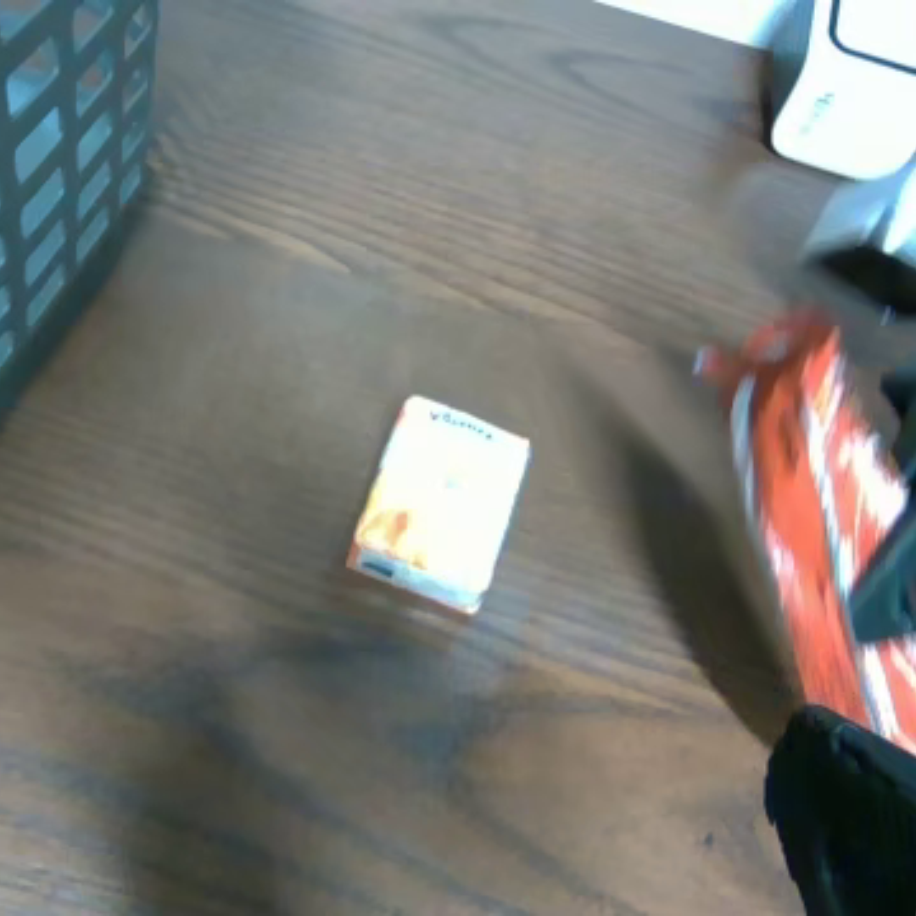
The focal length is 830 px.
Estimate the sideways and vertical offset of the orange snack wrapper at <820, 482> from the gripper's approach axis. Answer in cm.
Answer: It's 11.9 centimetres to the right and 2.9 centimetres down in the gripper's frame.
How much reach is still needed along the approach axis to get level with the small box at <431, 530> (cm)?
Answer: Roughly 19.1 centimetres ahead of the tips.
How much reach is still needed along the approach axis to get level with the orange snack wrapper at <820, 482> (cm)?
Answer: Roughly 12.2 centimetres ahead of the tips.
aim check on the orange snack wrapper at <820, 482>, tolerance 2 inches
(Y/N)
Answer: N
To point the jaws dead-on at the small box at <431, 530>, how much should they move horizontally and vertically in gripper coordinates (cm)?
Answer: The sideways and vertical offset from the gripper's axis to the small box at <431, 530> is 2.1 centimetres to the right and 8.5 centimetres down.
